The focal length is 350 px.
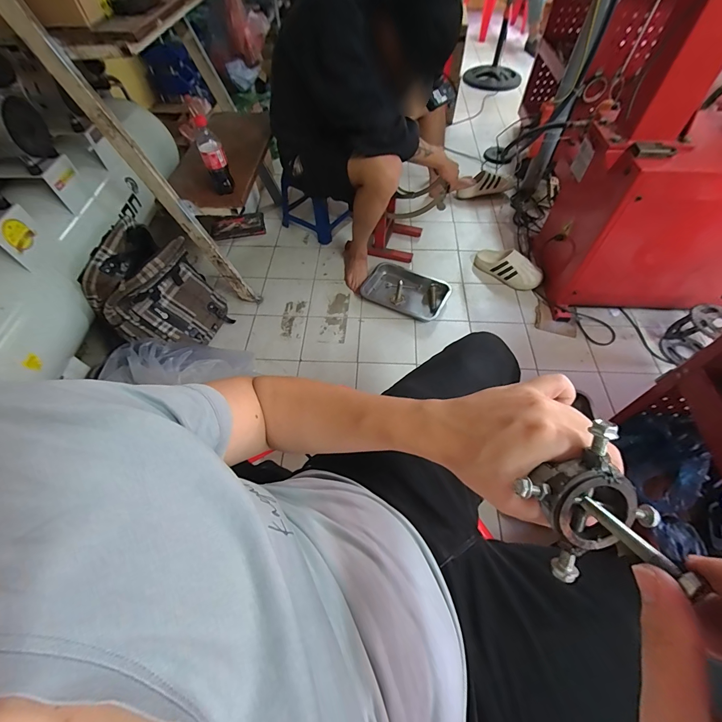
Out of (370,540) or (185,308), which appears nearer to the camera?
(370,540)

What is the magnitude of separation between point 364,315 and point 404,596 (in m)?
1.051

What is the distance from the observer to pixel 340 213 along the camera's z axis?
5.002ft

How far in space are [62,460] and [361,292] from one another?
1175 millimetres

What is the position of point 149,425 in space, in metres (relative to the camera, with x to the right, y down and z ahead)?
(-0.133, 0.041, 0.219)

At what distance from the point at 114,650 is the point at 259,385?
0.795 feet

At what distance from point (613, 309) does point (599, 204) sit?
1.193 feet

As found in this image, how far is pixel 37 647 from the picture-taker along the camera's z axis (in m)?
0.134

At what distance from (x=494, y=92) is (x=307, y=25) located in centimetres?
179.7

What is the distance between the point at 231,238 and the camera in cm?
146.6

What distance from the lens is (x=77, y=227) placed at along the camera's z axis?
0.930 meters

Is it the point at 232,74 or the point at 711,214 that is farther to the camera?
the point at 232,74

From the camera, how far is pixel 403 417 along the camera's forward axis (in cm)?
28.8

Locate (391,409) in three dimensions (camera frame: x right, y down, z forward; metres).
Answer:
(0.026, 0.042, 0.299)

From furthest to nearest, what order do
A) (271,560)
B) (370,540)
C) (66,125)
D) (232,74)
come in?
1. (232,74)
2. (66,125)
3. (370,540)
4. (271,560)

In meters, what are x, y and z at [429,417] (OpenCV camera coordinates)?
(0.054, 0.044, 0.276)

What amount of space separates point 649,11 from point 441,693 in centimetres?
182.6

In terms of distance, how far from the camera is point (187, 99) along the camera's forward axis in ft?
5.088

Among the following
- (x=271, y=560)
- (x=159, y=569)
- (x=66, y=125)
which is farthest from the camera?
(x=66, y=125)

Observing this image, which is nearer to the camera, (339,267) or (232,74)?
(339,267)

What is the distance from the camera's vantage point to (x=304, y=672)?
0.588ft

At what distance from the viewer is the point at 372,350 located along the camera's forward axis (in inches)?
47.58

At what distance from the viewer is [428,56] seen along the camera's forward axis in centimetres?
81.6
